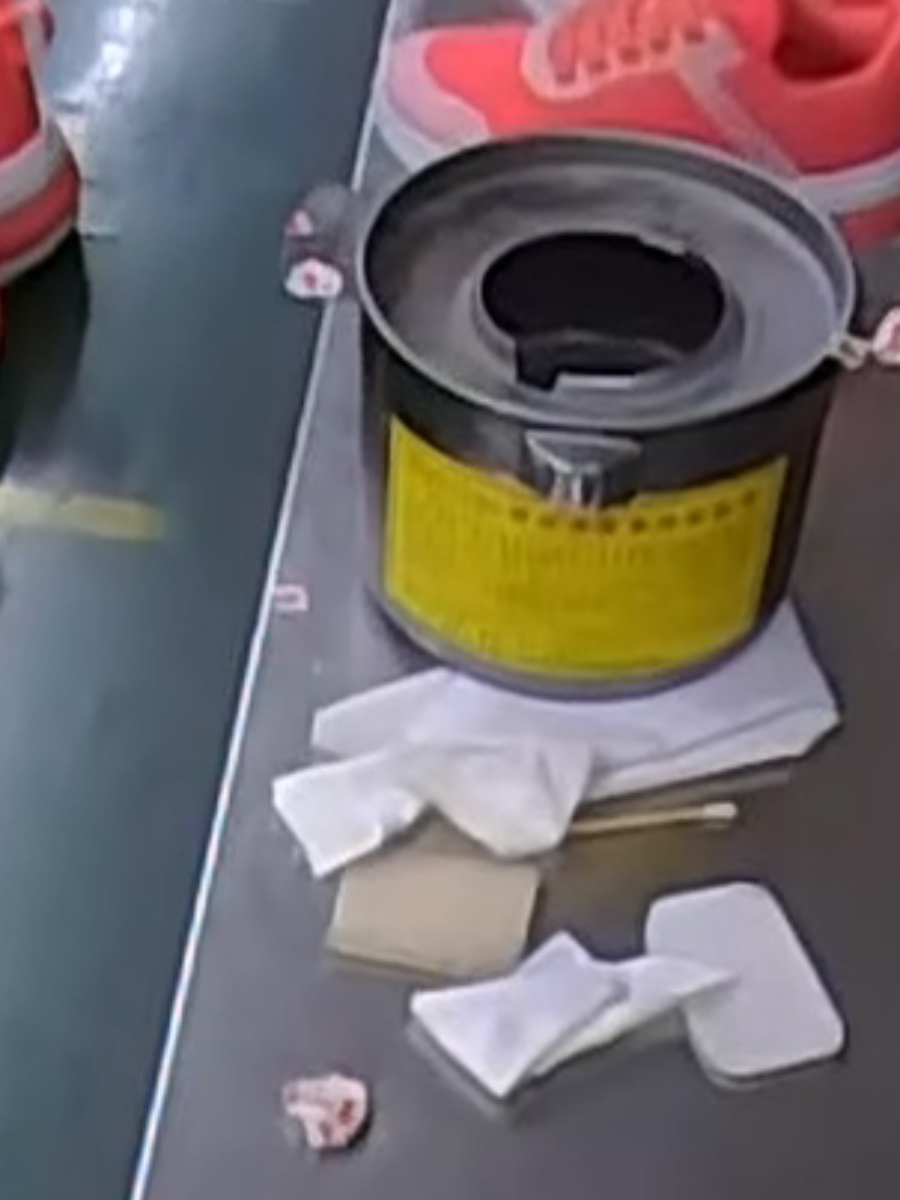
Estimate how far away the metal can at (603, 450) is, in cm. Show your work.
Opposite edges: (603, 134), (603, 696)
Physical size ~ 17.2 cm
Apparent size = 696 - 134 = 562 px
Focal length ~ 2290 px
Depth = focal length * physical size / apparent size = 2290 * 17.2 / 562 = 70.1 cm
